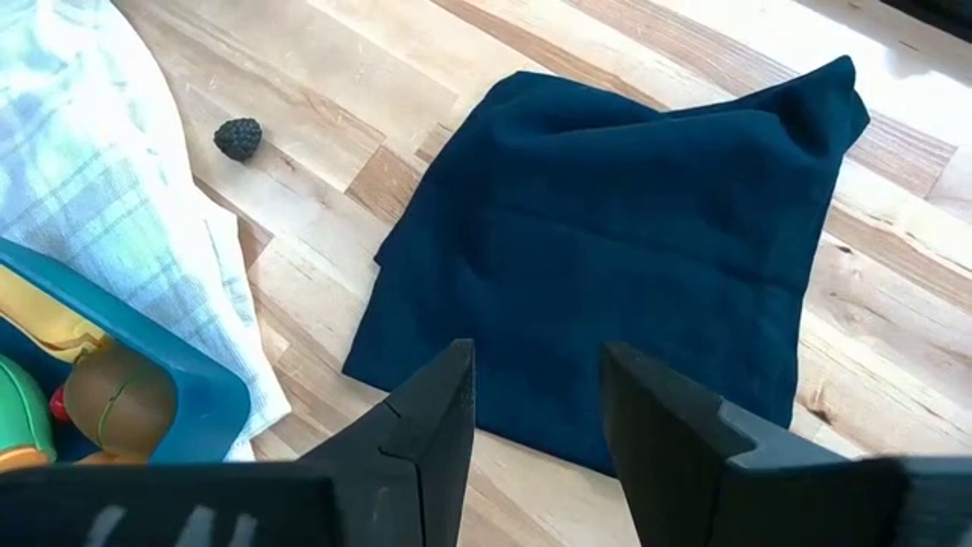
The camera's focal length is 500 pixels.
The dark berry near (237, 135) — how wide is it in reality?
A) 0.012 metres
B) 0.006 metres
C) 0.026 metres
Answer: C
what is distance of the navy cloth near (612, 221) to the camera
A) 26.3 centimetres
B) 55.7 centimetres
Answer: A
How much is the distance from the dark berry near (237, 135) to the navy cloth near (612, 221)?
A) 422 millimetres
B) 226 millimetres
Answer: B
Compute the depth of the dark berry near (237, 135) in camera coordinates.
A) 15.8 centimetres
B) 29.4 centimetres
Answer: B
